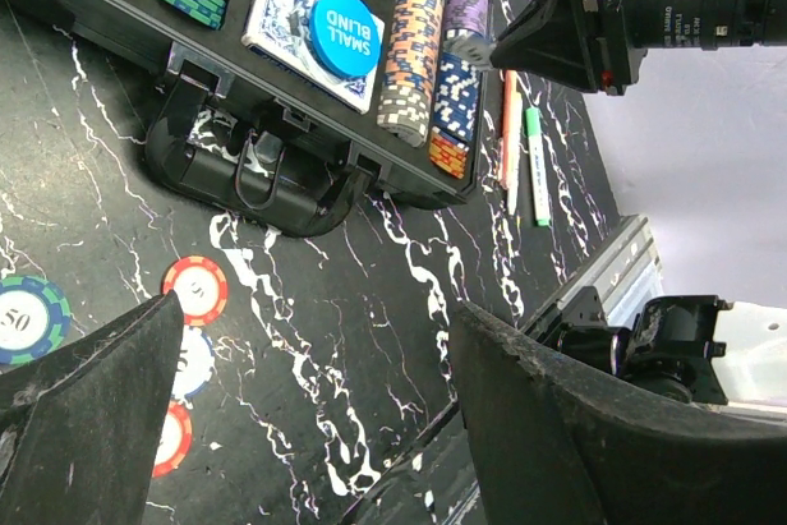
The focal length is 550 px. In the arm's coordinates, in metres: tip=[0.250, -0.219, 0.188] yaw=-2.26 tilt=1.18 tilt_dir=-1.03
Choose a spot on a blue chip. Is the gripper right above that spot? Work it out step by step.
Blue chip: pixel (346, 41)
Going straight down, the gripper lands at: (95, 320)
Error right in the picture ≈ 0.100 m
Error up in the picture ≈ 0.157 m
Picture right, in the arm's axes = (cos(yaw), sin(yaw)) = (cos(-2.26), sin(-2.26)) = (-0.636, -0.772)
Picture up, in the arm's axes = (-sin(yaw), cos(yaw)) = (0.772, -0.636)
Move = error right × picture right + error up × picture up = 0.100 × (-0.636, -0.772) + 0.157 × (0.772, -0.636) = (0.058, -0.177) m
Target = tip + move = (0.250, -0.219) + (0.058, -0.177) = (0.308, -0.396) m
Length of the move = √(0.058² + (-0.177)²) = 0.186 m
Lined up (within 0.02 m)? 0.186 ≥ 0.02, so no
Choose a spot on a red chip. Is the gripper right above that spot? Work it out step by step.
Red chip: pixel (176, 432)
Going straight down, the gripper lands at: (95, 320)
Error right in the picture ≈ 0.046 m
Error up in the picture ≈ -0.059 m
Picture right, in the arm's axes = (cos(yaw), sin(yaw)) = (cos(-2.26), sin(-2.26)) = (-0.636, -0.772)
Picture up, in the arm's axes = (-sin(yaw), cos(yaw)) = (0.772, -0.636)
Move = error right × picture right + error up × picture up = 0.046 × (-0.636, -0.772) + (-0.059) × (0.772, -0.636) = (-0.075, 0.002) m
Target = tip + move = (0.250, -0.219) + (-0.075, 0.002) = (0.175, -0.217) m
Length of the move = √((-0.075)² + 0.002²) = 0.075 m
Lined up (within 0.02 m)? 0.075 ≥ 0.02, so no
